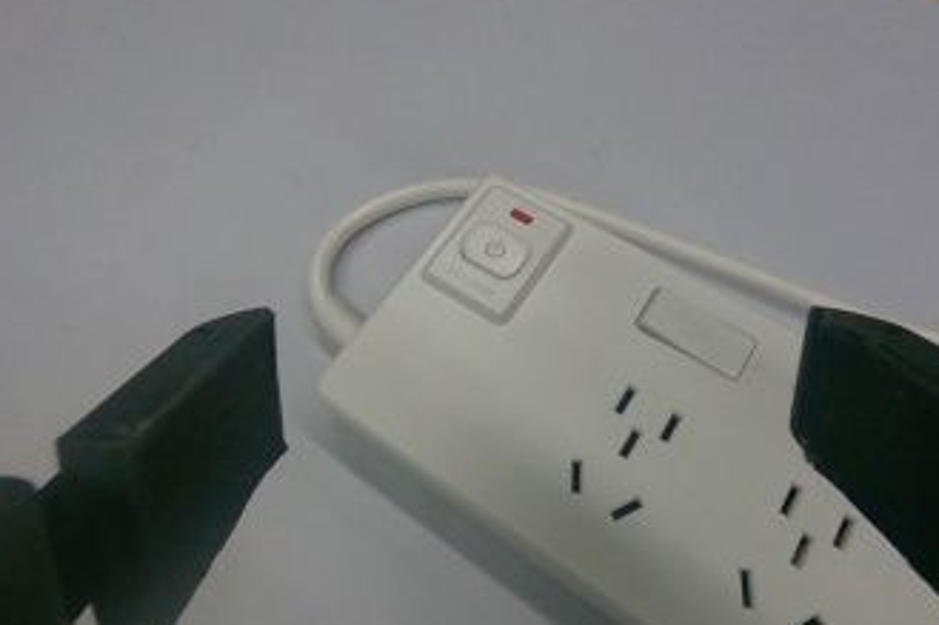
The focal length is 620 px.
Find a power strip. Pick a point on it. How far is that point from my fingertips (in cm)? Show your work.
Where the fingertips would meet: pixel (527, 335), depth ≈ 11.2 cm
Power strip: pixel (560, 378), depth ≈ 16.1 cm
Forward = object depth − fingertip depth = 16.1 − 11.2 = 4.9 cm
Right of the fingertips ≈ 1.3 cm
Down from the fingertips ≈ 1.4 cm
Straight-line distance = √(forward² + right² + down²) = √(4.9² + 1.3² + 1.4²) = 5.3 cm
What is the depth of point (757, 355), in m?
0.161
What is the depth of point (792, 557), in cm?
13.9
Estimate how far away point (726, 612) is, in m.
0.135
